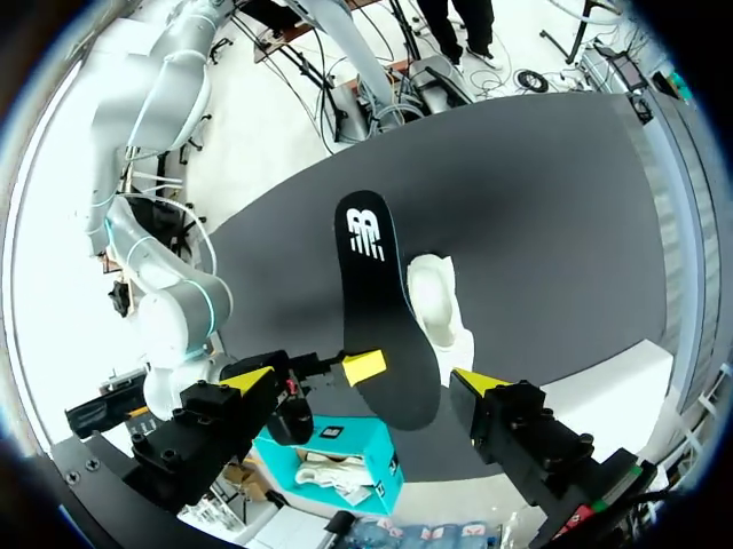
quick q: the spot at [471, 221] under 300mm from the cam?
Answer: No.
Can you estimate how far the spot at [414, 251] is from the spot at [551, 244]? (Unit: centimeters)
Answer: It comes to 30.8cm.
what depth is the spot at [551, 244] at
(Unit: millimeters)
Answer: Maybe 392mm.
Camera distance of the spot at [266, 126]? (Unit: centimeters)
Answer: Estimated at 160.0cm.
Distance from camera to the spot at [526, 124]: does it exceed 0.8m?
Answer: No.
